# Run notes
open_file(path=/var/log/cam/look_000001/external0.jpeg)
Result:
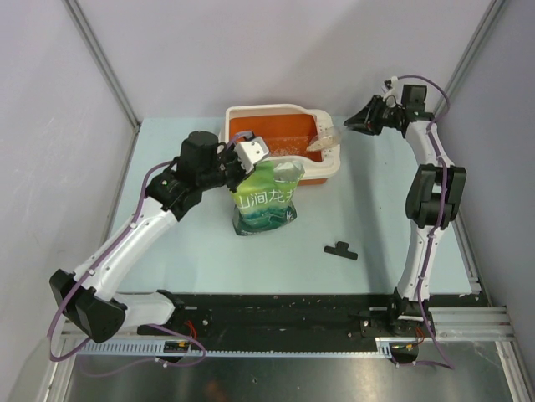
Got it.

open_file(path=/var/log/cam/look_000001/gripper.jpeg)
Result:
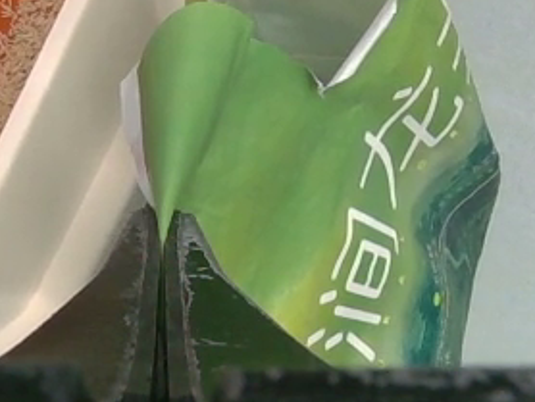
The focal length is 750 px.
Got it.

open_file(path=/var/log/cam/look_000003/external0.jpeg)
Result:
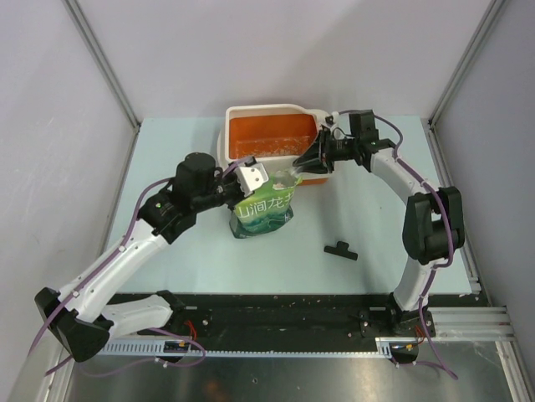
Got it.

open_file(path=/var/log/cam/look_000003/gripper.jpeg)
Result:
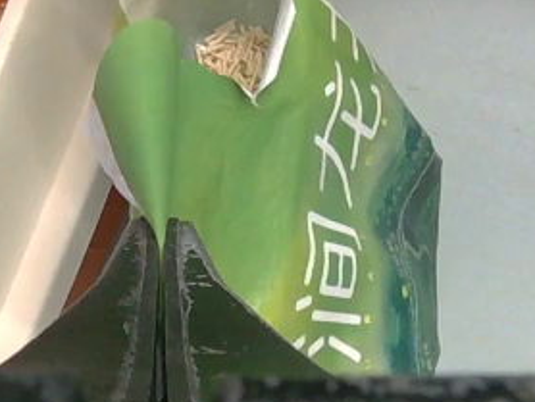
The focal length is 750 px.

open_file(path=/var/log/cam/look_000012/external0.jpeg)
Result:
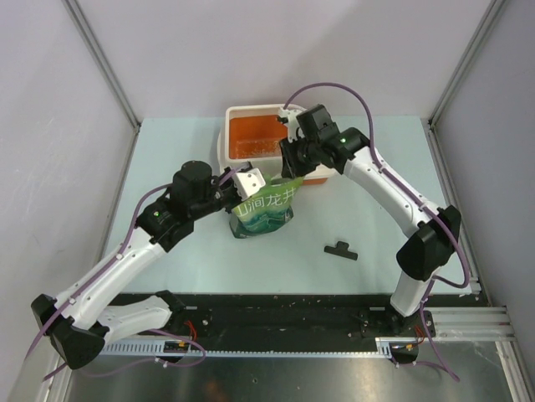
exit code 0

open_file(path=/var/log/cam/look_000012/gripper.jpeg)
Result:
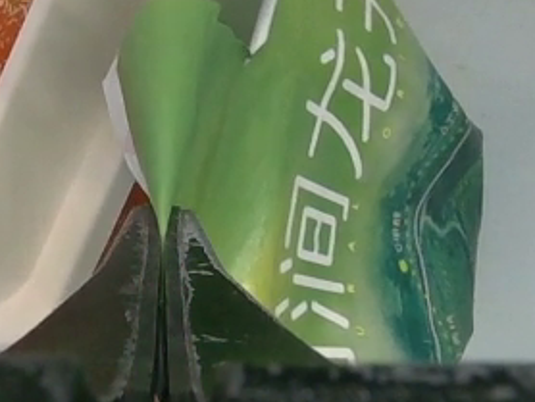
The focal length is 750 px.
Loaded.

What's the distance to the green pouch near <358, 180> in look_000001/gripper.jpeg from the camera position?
22.1 centimeters

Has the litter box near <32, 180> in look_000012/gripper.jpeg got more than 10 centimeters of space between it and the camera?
yep

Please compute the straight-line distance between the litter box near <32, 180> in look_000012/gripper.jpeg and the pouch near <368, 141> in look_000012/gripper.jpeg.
17.1 centimeters

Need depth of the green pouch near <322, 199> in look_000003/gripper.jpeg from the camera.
21.2 centimeters

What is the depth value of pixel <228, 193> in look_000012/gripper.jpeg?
18.4 centimeters

